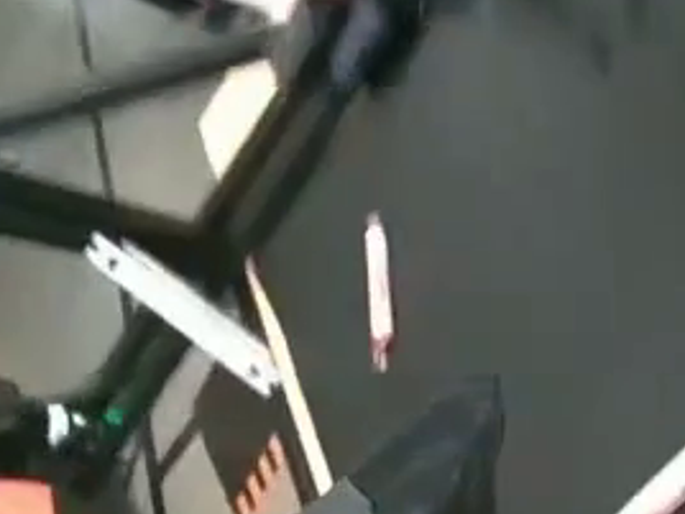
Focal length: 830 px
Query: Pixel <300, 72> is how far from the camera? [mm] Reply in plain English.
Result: Looks like 616 mm.
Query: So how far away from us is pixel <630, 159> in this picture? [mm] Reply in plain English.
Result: Depth: 368 mm.
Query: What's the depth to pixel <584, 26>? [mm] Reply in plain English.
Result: The camera is 414 mm from pixel <584, 26>.
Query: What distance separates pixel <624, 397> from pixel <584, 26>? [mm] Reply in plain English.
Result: Estimated: 195 mm.
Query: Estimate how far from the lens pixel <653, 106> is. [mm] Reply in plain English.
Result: 364 mm, roughly.
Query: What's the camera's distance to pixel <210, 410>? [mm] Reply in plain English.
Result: That's 654 mm.
